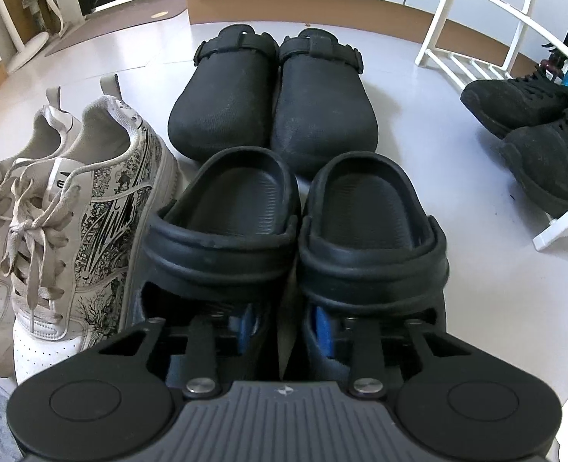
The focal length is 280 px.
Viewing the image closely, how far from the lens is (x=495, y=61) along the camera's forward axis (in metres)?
0.442

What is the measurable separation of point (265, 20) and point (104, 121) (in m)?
0.469

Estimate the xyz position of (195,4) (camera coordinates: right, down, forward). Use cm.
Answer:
(-19.4, -49.1, 44.7)

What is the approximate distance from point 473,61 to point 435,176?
0.368 metres

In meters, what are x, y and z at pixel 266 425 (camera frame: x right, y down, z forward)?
(-0.003, 0.035, 0.043)

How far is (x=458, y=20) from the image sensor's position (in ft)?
1.299

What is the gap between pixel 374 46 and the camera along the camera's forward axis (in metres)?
0.416

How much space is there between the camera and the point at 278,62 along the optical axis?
0.283 metres

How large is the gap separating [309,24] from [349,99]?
1.191 ft

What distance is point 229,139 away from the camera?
0.241 meters

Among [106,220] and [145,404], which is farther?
[106,220]

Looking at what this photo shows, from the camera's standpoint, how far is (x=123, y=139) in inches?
8.47

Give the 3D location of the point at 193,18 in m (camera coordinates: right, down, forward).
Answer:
(-0.205, -0.476, 0.479)

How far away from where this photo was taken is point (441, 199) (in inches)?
10.03

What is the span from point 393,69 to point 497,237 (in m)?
0.304

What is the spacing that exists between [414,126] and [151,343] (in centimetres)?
34.9

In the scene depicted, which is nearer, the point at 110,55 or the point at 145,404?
the point at 145,404

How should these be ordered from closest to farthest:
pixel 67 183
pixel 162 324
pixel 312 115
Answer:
1. pixel 162 324
2. pixel 67 183
3. pixel 312 115

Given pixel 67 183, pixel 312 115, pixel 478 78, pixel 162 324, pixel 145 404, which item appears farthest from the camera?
pixel 478 78

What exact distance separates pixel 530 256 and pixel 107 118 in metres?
0.448

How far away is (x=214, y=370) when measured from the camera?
0.190ft

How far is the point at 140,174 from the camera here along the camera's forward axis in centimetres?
19.5
